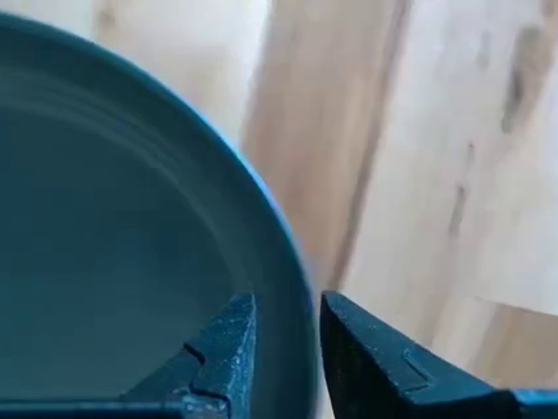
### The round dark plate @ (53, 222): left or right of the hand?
left

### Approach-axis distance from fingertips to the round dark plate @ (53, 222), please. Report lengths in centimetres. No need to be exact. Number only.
3

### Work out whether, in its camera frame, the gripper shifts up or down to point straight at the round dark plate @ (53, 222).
up

